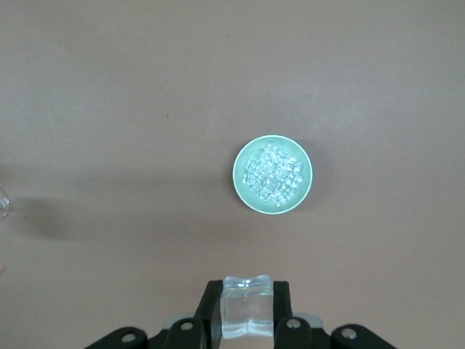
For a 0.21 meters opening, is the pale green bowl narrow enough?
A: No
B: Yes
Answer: B: Yes
